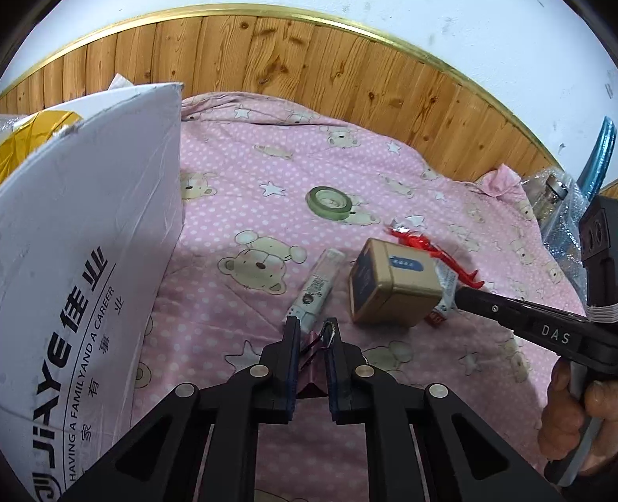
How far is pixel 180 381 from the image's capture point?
10.9cm

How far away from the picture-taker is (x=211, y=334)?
0.134 metres

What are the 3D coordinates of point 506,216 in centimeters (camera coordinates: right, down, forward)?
(44.3, -8.4, 40.4)

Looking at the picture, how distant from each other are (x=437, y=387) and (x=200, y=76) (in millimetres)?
476

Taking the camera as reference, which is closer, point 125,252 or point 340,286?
point 125,252

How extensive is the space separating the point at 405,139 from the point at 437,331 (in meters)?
0.373

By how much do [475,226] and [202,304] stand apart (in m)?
0.406

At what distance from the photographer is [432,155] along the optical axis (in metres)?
0.426

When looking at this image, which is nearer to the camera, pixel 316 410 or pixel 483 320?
pixel 316 410

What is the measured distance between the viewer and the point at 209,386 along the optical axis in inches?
4.41

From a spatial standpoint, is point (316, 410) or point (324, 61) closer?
point (316, 410)

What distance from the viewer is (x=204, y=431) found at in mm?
58

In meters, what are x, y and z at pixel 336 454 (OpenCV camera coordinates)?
(0.015, 0.113, 0.099)

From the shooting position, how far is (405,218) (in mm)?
283

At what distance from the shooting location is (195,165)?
25.8cm

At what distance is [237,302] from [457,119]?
19.65 inches

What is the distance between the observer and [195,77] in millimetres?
301
